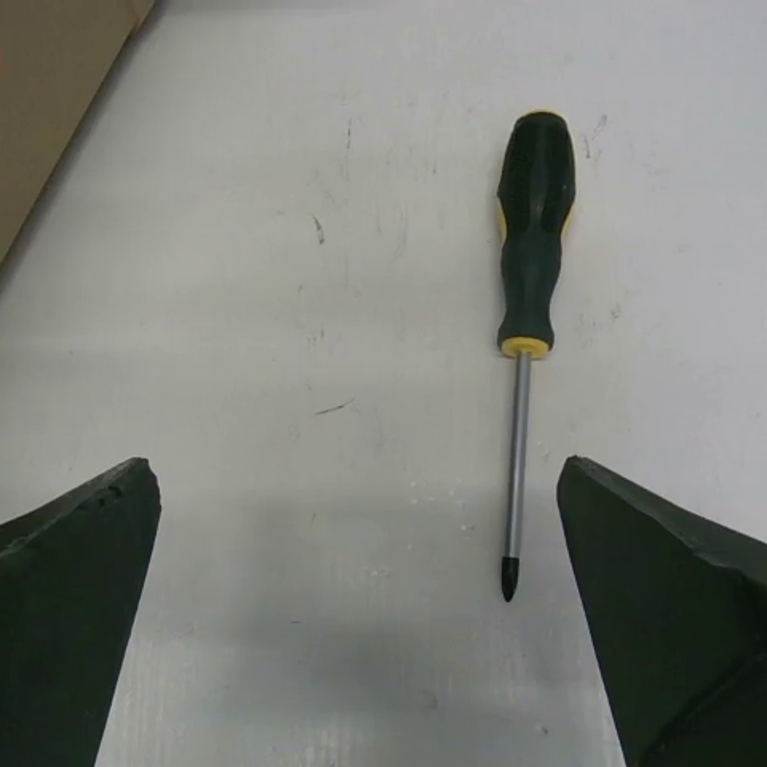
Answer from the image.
Prompt: Judging by the photo, are the gripper fingertips left of the screwdriver at (537, 187) or right of it?
Response: left

Prompt: Does a 10 inches forward stroke of the gripper leave the fingertips short of the screwdriver at (537, 187)? Write 1 for yes and 0 for no.
Response: 0

